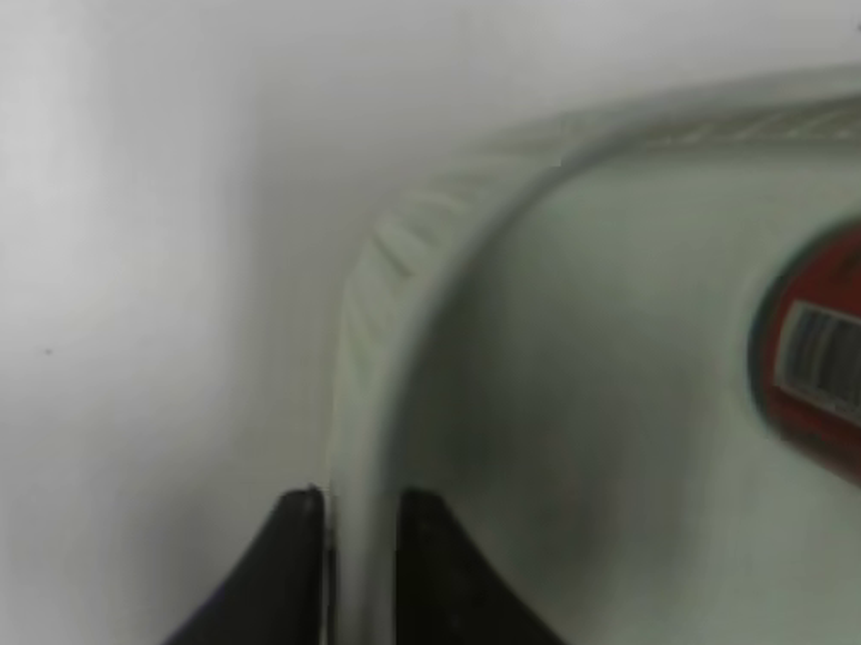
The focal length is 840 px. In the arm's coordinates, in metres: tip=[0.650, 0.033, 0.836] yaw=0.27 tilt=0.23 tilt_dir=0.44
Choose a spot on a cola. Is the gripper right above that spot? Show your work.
Cola: at (830, 361)
Going straight down, the gripper lands at: (294, 404)
Offset right in the image ~ 0.095 m
Offset up in the image ~ 0.015 m
Image right, in the arm's axes = (cos(yaw), sin(yaw)) = (cos(0.27), sin(0.27)) = (0.964, 0.267)
Image up, in the arm's axes = (-sin(yaw), cos(yaw)) = (-0.267, 0.964)
Move = offset right * image right + offset up * image up = 0.095 * (0.964, 0.267) + 0.015 * (-0.267, 0.964) = (0.088, 0.040) m
Goal = tip + move = (0.650, 0.033) + (0.088, 0.040) = (0.738, 0.073) m
Length of the move = sqrt(0.088**2 + 0.040**2) = 0.097 m
Lined up (within 0.02 m)? 0.097 >= 0.02, so no
